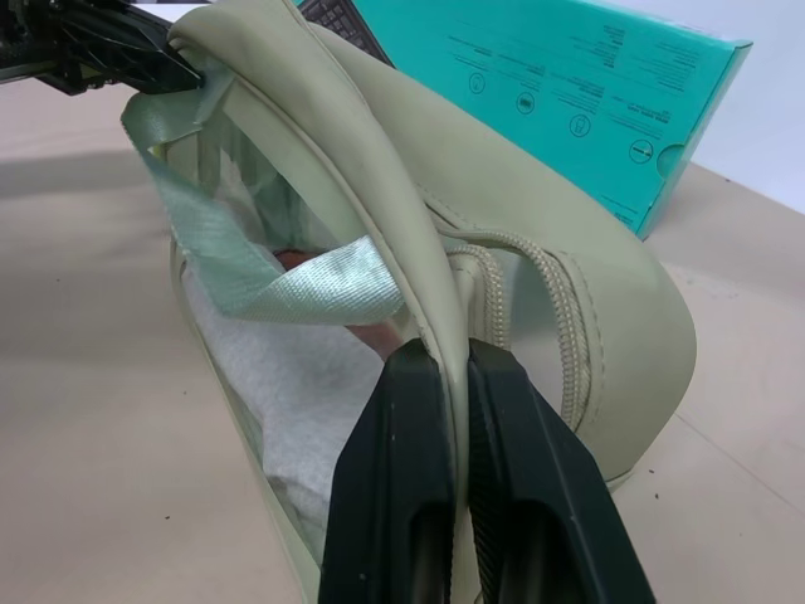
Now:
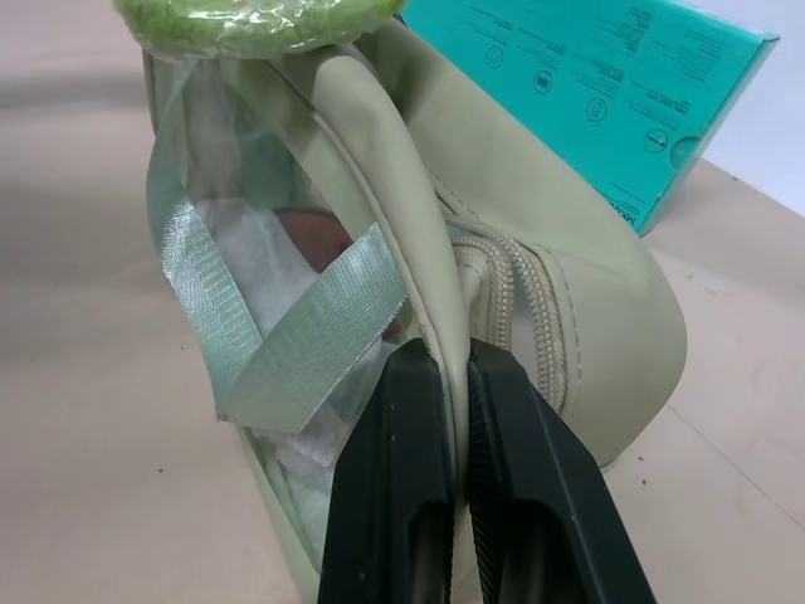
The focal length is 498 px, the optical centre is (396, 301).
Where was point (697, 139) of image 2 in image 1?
[681, 146]
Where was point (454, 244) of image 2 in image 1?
moved
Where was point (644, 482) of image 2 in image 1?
[657, 496]
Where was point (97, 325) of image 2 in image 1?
[102, 375]
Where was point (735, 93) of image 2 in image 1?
[713, 100]
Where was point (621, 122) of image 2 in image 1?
[606, 136]
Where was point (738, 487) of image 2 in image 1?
[755, 494]
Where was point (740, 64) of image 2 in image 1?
[715, 72]
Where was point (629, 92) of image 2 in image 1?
[610, 106]
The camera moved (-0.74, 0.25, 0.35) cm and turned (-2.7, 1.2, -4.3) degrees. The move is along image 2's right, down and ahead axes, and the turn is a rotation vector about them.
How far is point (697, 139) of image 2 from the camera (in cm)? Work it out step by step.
In image 1: (681, 146)
Lens distortion: small
With the camera's turn undone = (681, 146) rotated by (2.7, -1.2, 4.3) degrees = (683, 144)
Parallax in x = 683 - 697 = -14 px
Pixels from centre = 683 - 396 = 287 px
Depth = (focal length * move right - pixels from centre * move ahead) / parallax = (498 * (-0.74) - 287 * 0.35) / (-14) = (-368.52 - 100.45) / (-14) = -468.97 / (-14) = 33.5 cm
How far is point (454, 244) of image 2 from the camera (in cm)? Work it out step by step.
In image 1: it moved, so can't triangulate
Estimated depth ≈ 10.7 cm
